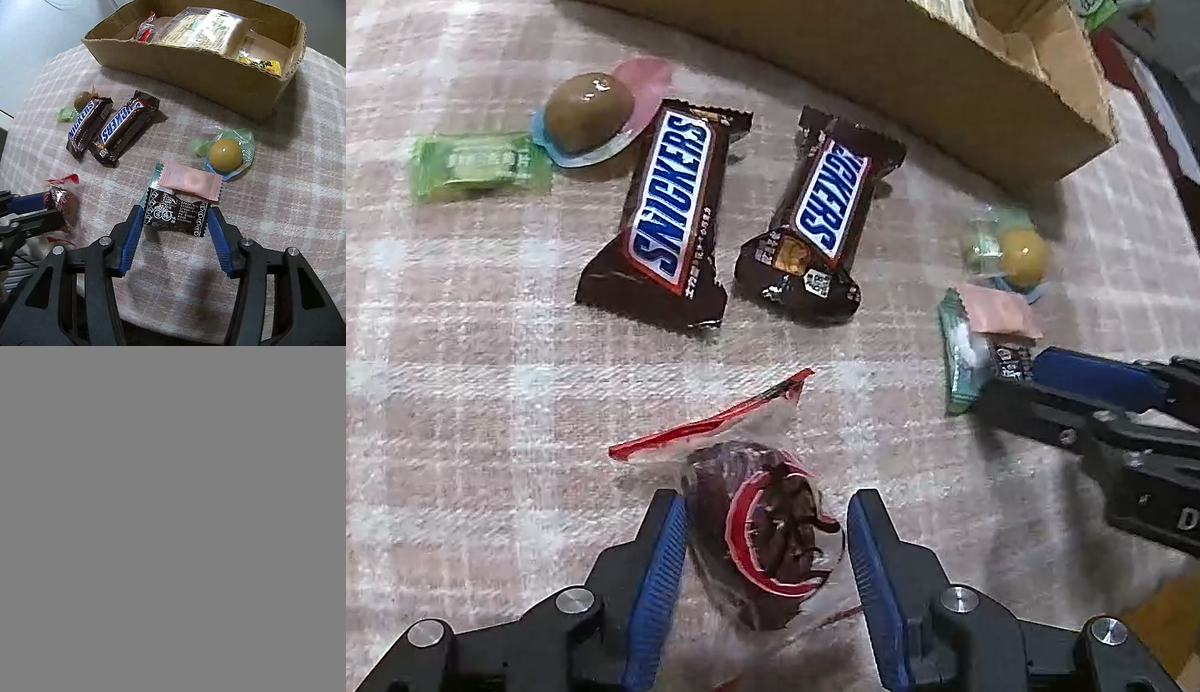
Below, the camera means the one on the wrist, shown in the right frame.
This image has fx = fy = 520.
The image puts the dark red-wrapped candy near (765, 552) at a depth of 11 centimeters.
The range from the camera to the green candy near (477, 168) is 13 centimeters.
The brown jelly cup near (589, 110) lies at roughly 14 centimeters from the camera.
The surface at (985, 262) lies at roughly 21 centimeters from the camera.
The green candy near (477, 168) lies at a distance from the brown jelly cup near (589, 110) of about 4 centimeters.
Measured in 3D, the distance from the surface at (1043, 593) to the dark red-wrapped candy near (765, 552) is 14 centimeters.
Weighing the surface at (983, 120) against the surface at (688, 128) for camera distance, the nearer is the surface at (688, 128).
